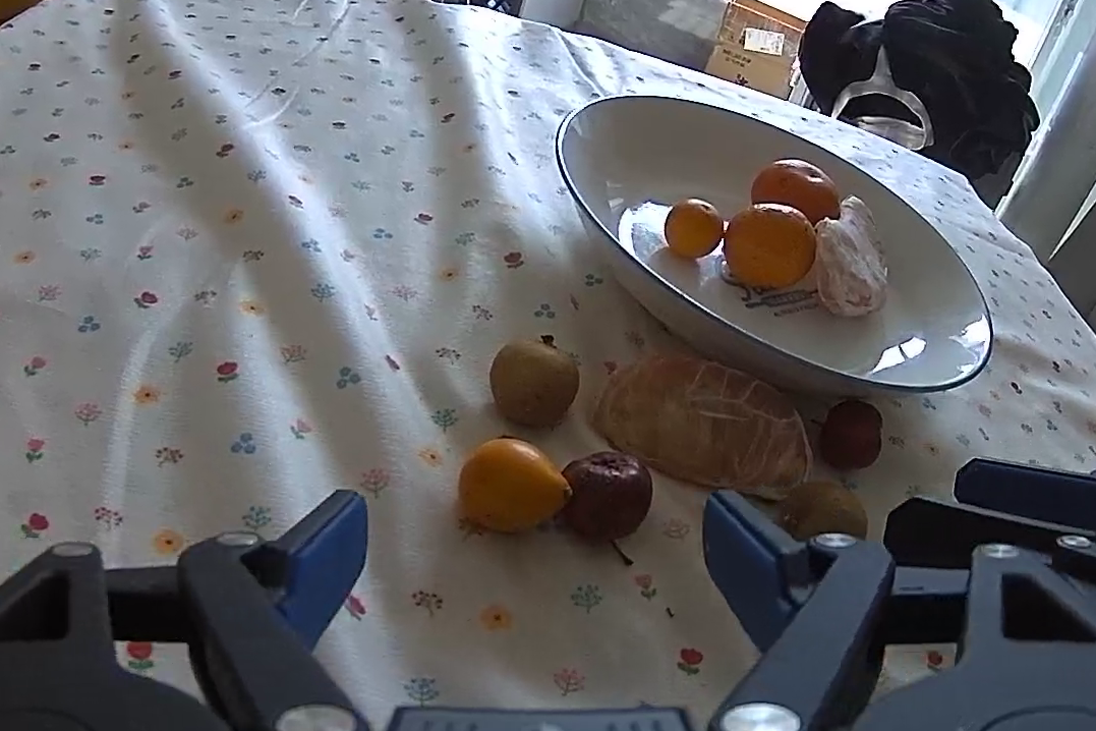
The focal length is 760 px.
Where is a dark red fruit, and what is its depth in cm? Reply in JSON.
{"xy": [607, 496], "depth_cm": 19.5}
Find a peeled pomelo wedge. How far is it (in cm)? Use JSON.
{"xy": [701, 425], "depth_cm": 23.0}
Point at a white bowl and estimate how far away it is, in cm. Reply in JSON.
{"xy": [935, 358], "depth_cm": 28.4}
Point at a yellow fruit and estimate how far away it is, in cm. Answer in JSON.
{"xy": [510, 486], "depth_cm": 19.0}
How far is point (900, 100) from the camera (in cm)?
114.4
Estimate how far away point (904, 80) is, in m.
1.136
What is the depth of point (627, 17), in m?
2.781
